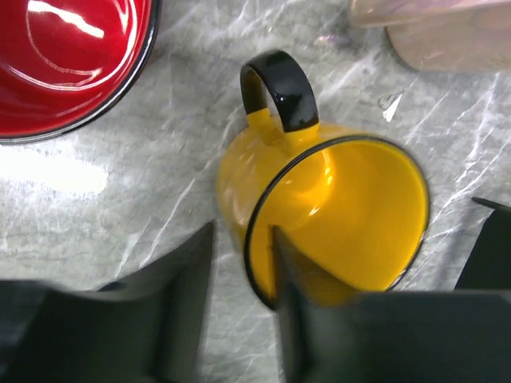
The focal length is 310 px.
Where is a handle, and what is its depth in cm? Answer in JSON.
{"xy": [274, 68], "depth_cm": 11.3}
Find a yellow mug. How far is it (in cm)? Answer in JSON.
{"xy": [343, 189], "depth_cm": 17.9}
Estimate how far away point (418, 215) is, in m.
0.14
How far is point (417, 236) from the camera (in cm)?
14.6
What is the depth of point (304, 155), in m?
0.11
